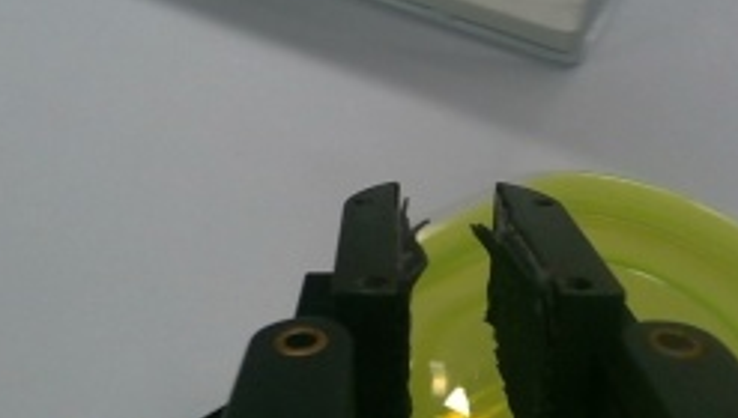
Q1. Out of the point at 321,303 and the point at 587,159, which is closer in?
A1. The point at 321,303.

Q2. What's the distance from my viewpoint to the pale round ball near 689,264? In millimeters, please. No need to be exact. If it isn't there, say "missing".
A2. missing

